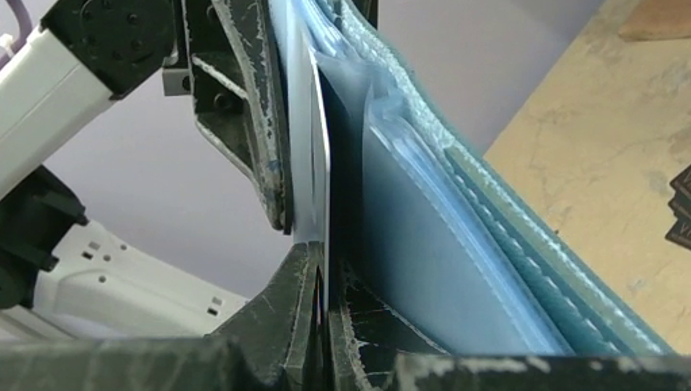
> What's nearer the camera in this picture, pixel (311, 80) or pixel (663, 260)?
Pixel (311, 80) is nearer the lens.
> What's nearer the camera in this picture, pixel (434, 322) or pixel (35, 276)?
Pixel (434, 322) is nearer the lens.
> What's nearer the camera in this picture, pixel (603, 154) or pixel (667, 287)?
Pixel (667, 287) is nearer the lens.
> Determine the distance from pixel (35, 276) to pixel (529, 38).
Close to 24.6 in.
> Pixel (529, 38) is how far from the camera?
Close to 29.6 in.
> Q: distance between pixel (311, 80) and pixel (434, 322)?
The distance is about 1.9 in.
